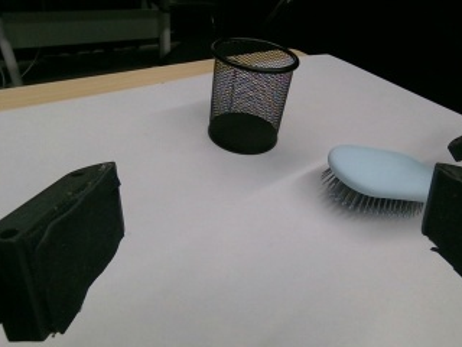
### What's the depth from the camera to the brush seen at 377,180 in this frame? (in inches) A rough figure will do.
It's roughly 11 in from the lens.

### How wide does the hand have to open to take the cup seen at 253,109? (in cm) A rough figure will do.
8 cm

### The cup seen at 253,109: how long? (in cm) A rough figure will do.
It's about 13 cm long.

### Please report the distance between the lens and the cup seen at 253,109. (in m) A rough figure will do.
It's 0.31 m away.

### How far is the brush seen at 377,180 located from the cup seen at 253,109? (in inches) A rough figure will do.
Best guess: 5 in.

